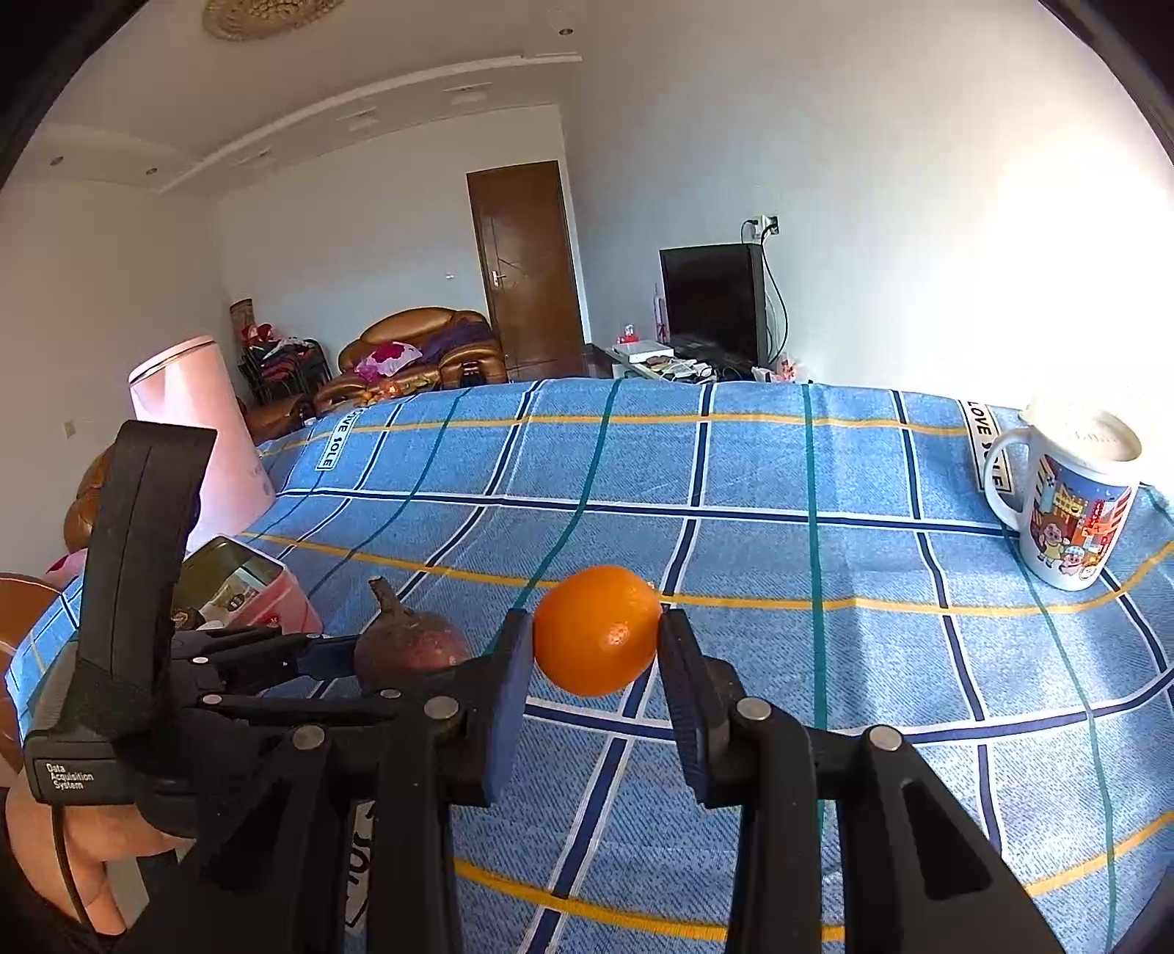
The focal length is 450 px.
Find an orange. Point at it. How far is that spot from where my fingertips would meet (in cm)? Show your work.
Where the fingertips would meet: pixel (596, 630), depth ≈ 12.9 cm
Orange: pixel (596, 624), depth ≈ 11.4 cm
Ahead = object depth - fingertip depth = 11.4 - 12.9 = -1.5 cm
Right of the fingertips ≈ 0.0 cm
Down from the fingertips ≈ -0.6 cm
Straight-line distance = sqrt(ahead^2 + right^2 + down^2) = sqrt((-1.5)^2 + 0.0^2 + (-0.6)^2) = 1.6 cm
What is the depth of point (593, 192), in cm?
300.1
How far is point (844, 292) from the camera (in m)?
1.093
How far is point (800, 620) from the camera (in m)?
0.196
